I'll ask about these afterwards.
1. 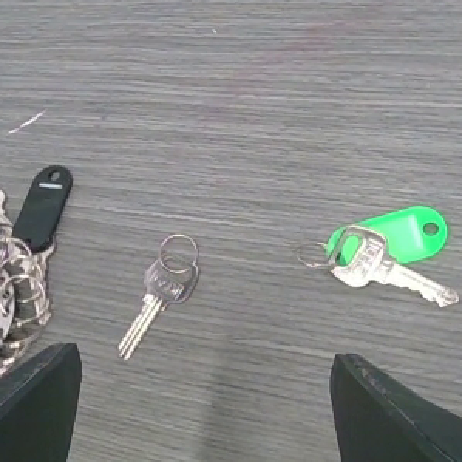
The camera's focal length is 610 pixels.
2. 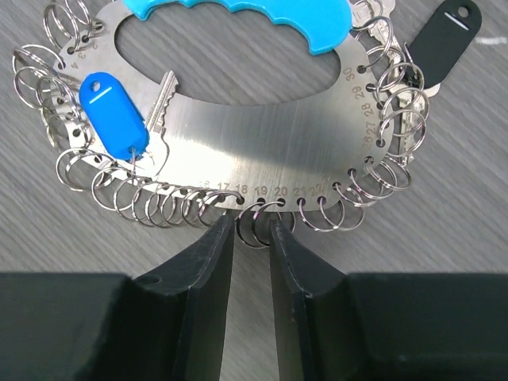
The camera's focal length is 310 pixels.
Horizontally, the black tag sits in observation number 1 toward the left.
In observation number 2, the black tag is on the right.
